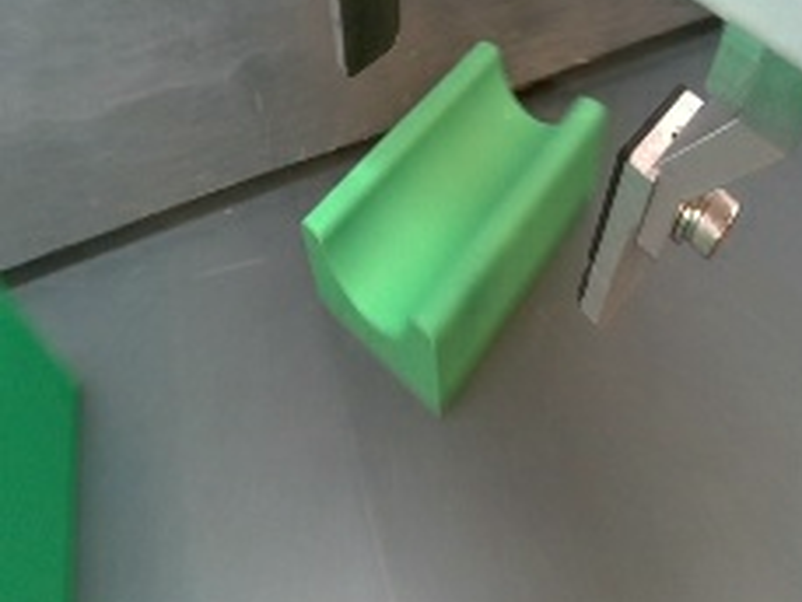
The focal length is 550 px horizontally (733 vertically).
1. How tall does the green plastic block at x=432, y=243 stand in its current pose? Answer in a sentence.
The green plastic block at x=432, y=243 stands 3.6 centimetres high.
